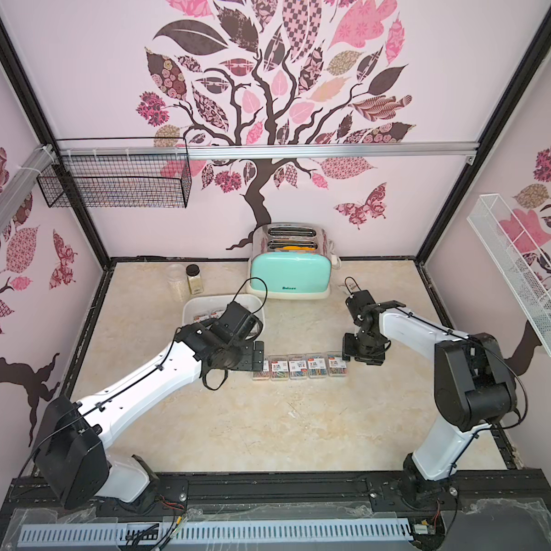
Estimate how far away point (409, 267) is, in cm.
121.7
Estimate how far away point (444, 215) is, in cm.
110.2
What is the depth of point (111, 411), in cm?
44.0
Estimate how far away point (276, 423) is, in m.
0.86
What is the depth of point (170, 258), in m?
1.27
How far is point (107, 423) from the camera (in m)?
0.43
